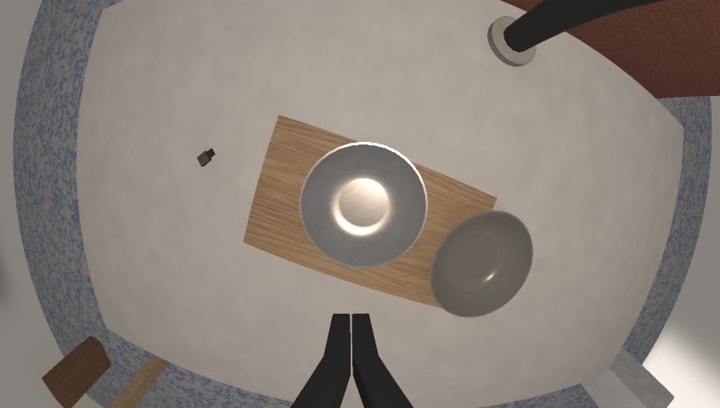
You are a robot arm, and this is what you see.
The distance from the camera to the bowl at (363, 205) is 39.4 centimetres.
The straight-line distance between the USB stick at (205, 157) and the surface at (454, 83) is 41.1 centimetres.
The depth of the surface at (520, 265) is 38.4 centimetres.
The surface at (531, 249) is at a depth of 36.3 centimetres.
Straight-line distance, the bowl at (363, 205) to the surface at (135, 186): 45.5 centimetres.
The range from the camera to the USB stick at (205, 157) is 37.4 centimetres.
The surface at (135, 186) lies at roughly 39.3 centimetres from the camera.
